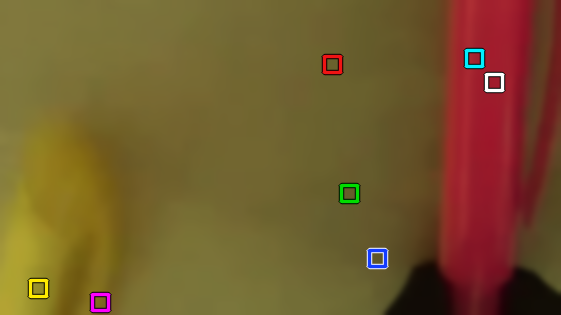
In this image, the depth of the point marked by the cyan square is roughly 88mm.
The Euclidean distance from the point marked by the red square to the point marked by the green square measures 21mm.
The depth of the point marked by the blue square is 104mm.
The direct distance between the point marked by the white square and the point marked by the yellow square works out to 79mm.
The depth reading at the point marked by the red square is 96mm.
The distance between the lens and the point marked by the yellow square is 112mm.
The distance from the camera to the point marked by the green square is 102mm.
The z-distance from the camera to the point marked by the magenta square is 115mm.
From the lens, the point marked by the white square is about 88mm away.
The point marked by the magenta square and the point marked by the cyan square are 74mm apart.
